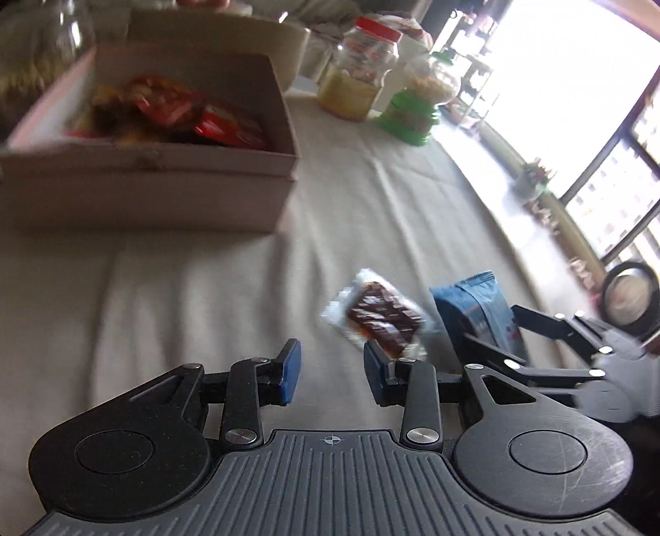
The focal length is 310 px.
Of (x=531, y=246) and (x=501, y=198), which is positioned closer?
(x=531, y=246)

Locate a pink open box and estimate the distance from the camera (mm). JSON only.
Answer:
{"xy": [285, 123], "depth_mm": 198}

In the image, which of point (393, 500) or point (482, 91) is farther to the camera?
point (482, 91)

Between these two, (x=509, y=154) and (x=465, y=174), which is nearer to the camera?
(x=465, y=174)

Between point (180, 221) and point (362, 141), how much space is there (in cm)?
26.6

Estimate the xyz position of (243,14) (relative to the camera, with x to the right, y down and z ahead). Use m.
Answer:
(-0.102, -0.302, 0.255)

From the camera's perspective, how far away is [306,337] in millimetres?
180

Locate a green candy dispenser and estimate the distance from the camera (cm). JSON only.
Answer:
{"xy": [417, 111], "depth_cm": 39.4}

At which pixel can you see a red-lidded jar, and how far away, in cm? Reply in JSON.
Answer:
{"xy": [359, 69], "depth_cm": 33.8}

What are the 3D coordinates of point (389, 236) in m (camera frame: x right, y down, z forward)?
(0.051, -0.032, 0.268)

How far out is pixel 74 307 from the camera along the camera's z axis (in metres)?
0.129

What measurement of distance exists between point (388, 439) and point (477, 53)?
3.838 m

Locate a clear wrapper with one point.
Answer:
[381,315]

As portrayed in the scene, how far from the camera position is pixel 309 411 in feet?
0.503

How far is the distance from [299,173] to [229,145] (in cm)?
9.1

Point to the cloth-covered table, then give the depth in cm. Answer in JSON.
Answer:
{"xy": [206, 288], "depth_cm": 17.3}

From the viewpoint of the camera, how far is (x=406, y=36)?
1187mm

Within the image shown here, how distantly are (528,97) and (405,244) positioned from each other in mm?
3263

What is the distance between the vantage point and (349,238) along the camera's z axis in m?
0.246

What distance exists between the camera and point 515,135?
2541mm

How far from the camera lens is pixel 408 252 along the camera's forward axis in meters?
0.266

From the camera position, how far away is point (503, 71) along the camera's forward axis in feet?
7.789
